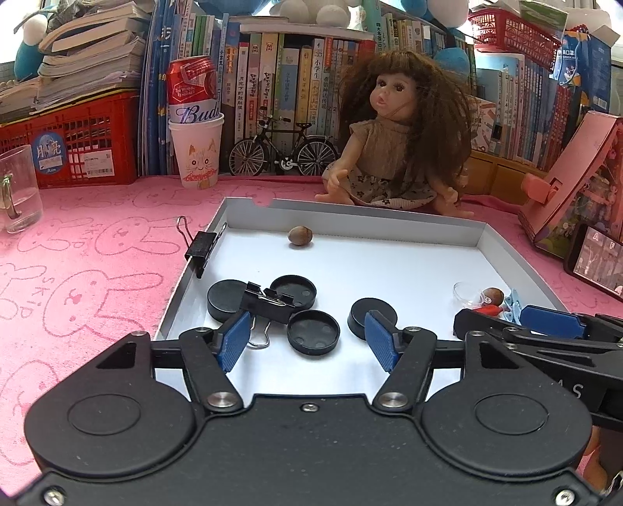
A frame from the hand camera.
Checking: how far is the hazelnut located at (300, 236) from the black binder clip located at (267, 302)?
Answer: Around 10.7 cm.
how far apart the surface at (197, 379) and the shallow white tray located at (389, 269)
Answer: Around 22.0 cm.
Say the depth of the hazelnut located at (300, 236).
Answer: Around 27.1 cm.
